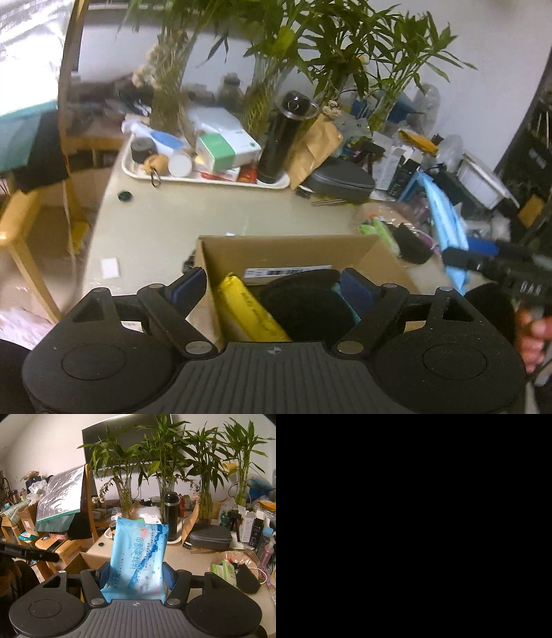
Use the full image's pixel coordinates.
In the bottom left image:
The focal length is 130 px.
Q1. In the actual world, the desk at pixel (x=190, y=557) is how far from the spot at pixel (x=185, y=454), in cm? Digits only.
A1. 89.5

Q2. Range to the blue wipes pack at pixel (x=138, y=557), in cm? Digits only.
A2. 13.6

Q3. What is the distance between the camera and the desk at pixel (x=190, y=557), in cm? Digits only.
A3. 52.3

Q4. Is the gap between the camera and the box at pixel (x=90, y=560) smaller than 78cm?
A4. yes

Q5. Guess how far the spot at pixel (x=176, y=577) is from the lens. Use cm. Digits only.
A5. 9.1

